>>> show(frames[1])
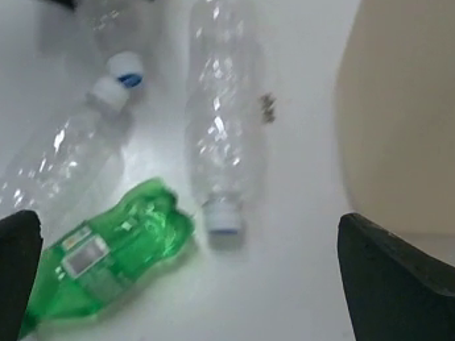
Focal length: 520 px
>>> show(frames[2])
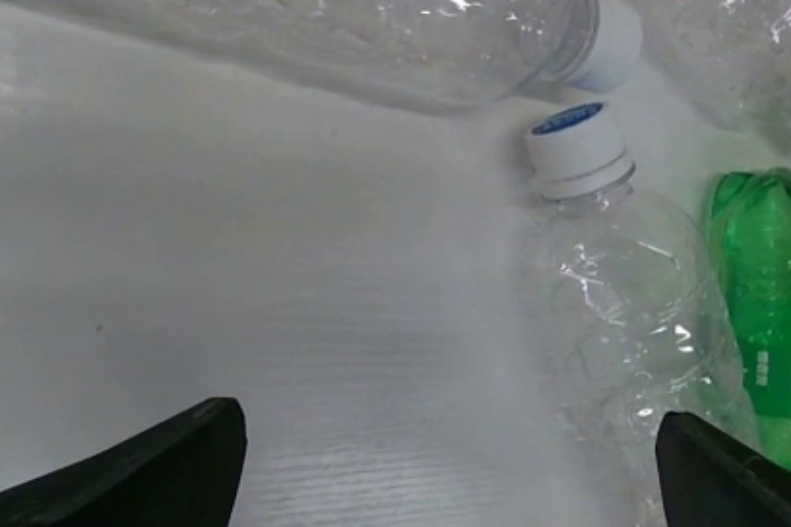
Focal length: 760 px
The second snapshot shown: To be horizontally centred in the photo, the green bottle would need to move left.
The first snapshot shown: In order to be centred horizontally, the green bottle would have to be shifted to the right.
